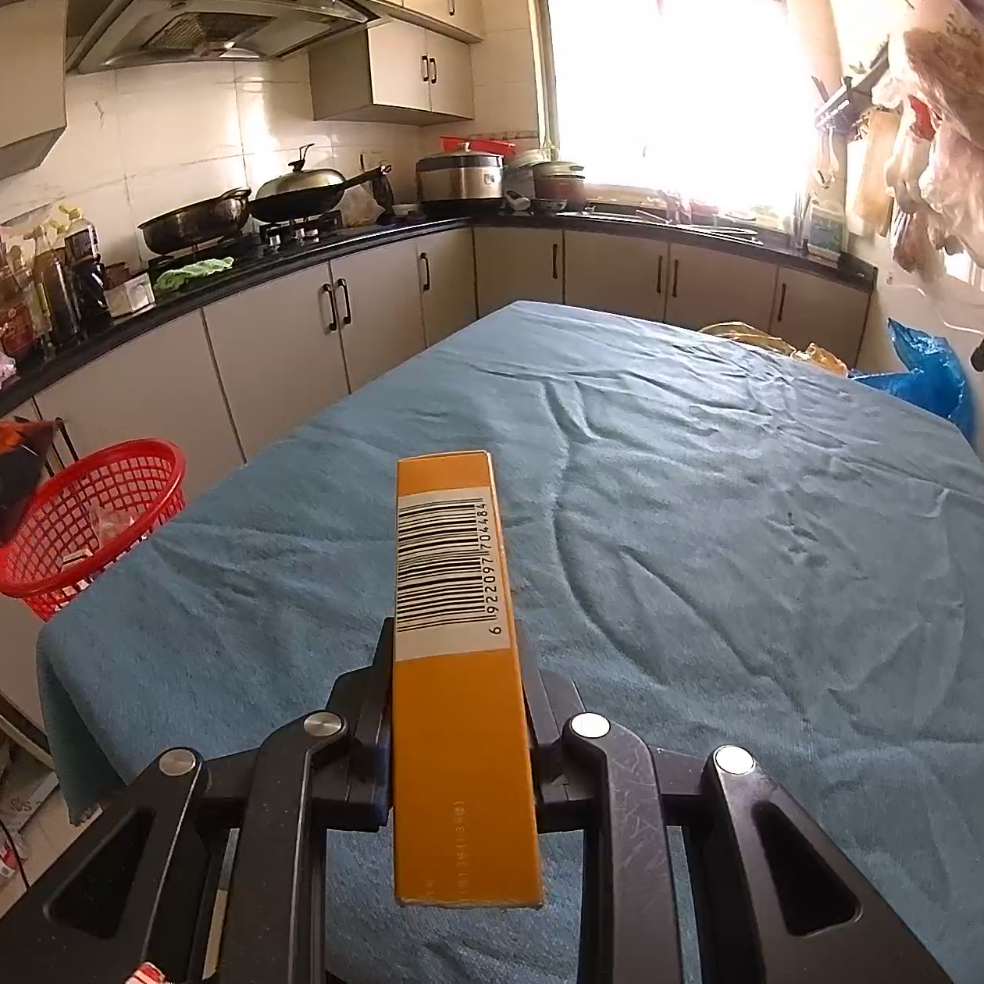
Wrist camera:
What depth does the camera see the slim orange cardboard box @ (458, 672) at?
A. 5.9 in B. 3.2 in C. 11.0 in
B.
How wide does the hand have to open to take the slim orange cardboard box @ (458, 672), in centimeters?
2.3 cm
